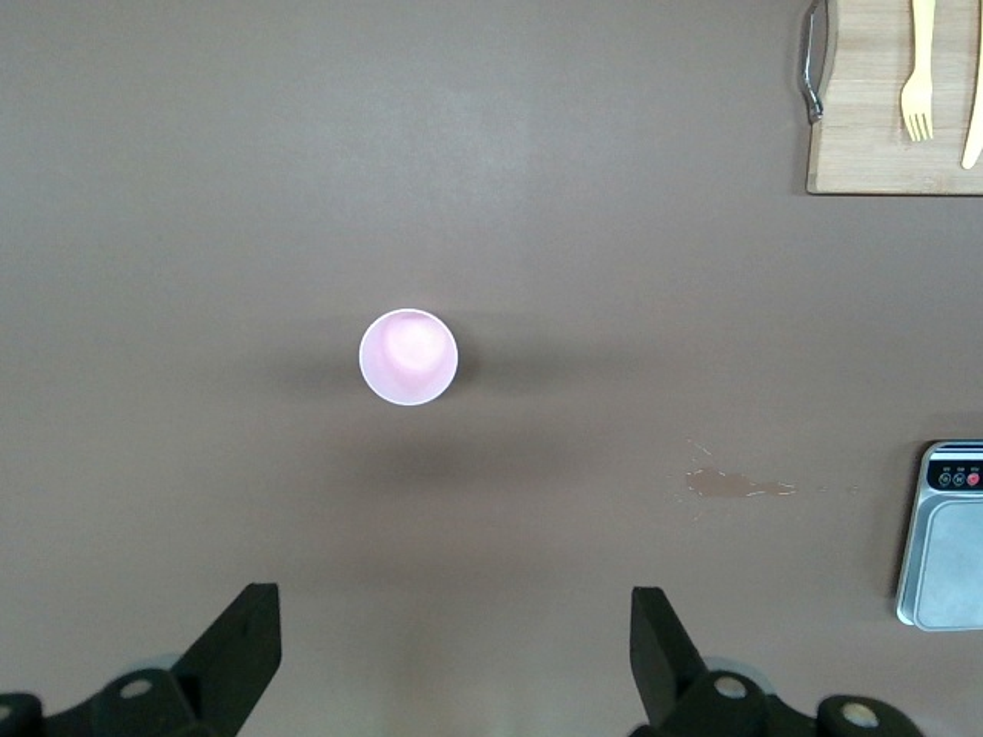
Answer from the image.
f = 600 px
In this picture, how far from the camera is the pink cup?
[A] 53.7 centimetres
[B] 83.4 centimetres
A
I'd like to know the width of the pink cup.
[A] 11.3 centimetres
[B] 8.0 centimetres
B
